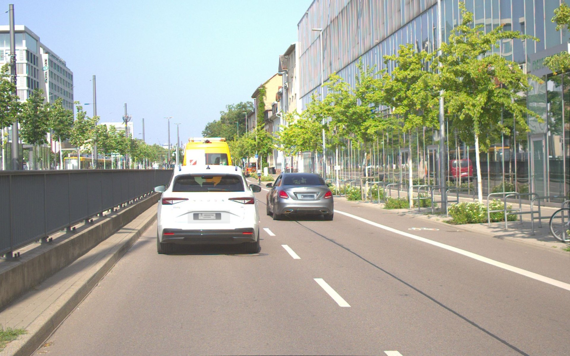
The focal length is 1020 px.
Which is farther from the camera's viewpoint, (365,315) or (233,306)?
(233,306)

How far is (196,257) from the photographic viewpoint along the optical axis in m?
18.9

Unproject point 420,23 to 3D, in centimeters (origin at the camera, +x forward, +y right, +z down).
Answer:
(5404, 730, -797)

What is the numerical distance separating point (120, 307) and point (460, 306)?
161 inches

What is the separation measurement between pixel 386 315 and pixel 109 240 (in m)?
8.95

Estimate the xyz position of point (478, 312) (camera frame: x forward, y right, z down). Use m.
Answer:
(11.76, 2.25, 1.59)

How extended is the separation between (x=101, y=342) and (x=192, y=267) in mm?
7396

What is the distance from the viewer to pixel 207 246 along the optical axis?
17048mm

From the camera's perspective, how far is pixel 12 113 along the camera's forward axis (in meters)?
46.9

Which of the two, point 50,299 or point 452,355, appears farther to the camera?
point 50,299

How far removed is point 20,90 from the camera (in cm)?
4720

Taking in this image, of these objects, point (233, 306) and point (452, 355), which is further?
point (233, 306)

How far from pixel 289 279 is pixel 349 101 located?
1742 inches

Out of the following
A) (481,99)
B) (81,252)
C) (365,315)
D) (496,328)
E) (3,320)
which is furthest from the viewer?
(481,99)

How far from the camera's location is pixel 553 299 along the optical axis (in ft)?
42.4

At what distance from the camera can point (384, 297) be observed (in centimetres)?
1304

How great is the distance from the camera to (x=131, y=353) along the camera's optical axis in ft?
30.0

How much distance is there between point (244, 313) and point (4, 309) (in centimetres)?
281

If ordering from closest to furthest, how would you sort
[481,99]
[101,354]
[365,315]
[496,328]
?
[101,354] < [496,328] < [365,315] < [481,99]

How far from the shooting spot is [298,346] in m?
9.50

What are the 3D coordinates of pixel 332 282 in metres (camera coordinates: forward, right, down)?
(14.82, 0.72, 1.56)

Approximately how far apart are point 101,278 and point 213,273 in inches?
97.2

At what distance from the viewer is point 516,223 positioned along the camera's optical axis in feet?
92.1
